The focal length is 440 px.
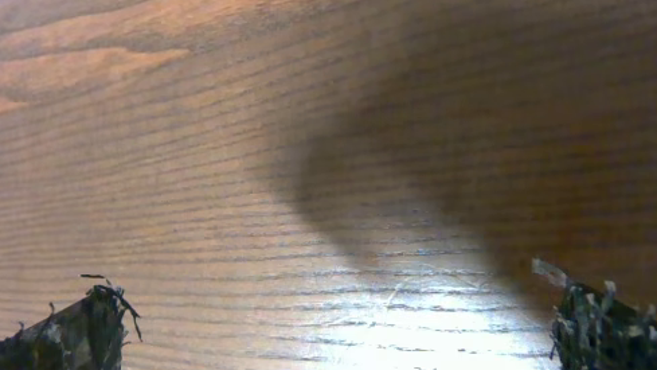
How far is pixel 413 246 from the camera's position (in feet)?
0.407

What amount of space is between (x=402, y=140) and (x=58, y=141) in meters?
0.156

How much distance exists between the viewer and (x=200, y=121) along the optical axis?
0.511 feet

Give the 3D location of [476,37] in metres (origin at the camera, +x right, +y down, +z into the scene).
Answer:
(0.039, -0.039, 0.114)

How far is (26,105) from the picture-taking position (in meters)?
0.202

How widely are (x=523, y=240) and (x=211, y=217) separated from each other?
101 mm

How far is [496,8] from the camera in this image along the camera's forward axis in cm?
11.1

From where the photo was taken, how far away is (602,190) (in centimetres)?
10.3

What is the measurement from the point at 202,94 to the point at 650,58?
0.434 feet

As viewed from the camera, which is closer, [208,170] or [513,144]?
[513,144]

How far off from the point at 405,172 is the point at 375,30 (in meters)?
0.042

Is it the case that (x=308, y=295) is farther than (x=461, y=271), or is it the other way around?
(x=308, y=295)

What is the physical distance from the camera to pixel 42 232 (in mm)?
199

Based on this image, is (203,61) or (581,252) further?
(203,61)

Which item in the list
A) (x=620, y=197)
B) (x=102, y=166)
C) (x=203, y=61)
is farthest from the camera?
(x=102, y=166)

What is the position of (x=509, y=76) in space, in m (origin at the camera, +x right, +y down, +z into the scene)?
(0.047, -0.028, 0.111)

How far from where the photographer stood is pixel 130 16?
16.9 cm

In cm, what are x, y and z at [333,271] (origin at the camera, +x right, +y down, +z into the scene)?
(0.2, 2.6, 13.5)

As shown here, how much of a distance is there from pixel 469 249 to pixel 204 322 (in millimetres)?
98

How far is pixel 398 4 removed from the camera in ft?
0.401

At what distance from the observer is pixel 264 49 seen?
0.143m

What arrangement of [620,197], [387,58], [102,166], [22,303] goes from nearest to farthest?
1. [620,197]
2. [387,58]
3. [102,166]
4. [22,303]

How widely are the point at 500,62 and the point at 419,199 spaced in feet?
0.138
